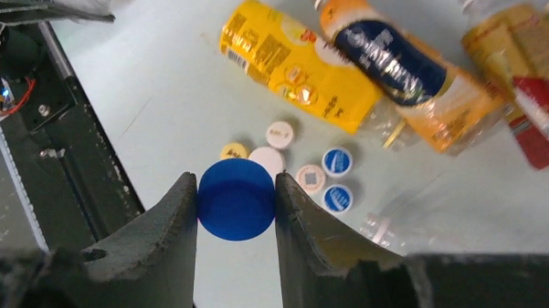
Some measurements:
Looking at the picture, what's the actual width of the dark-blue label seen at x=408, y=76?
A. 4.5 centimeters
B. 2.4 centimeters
A. 4.5 centimeters
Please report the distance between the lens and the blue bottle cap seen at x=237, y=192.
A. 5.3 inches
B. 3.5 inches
A. 5.3 inches
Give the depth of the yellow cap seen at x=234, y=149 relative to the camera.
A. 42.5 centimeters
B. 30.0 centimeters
A. 42.5 centimeters
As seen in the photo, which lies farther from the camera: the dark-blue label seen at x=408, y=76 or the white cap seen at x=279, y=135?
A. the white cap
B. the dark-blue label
A. the white cap
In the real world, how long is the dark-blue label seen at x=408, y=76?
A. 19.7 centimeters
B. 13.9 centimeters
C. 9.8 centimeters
C. 9.8 centimeters
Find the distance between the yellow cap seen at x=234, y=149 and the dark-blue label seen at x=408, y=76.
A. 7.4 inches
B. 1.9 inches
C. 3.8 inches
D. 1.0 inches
A. 7.4 inches
